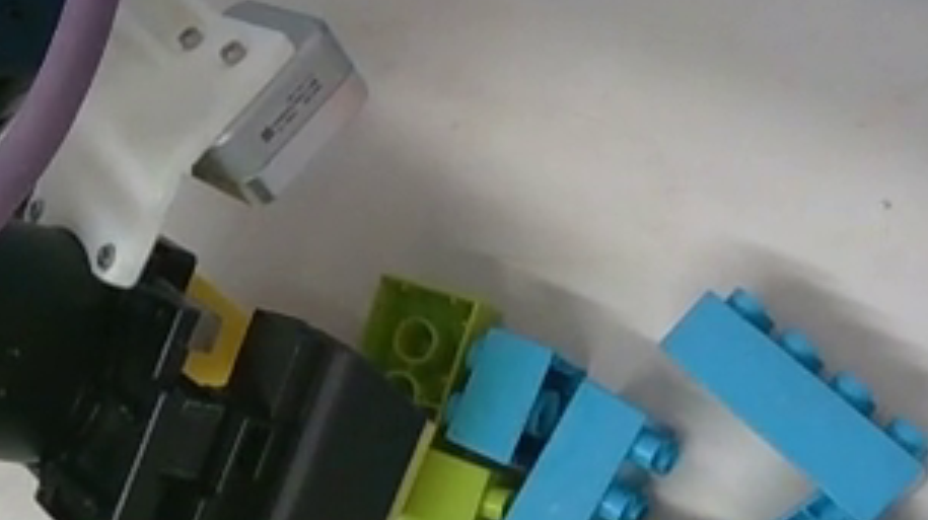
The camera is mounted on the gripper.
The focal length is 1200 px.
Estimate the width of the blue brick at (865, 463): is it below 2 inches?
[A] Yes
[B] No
A
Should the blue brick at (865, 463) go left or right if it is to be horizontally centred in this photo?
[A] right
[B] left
B
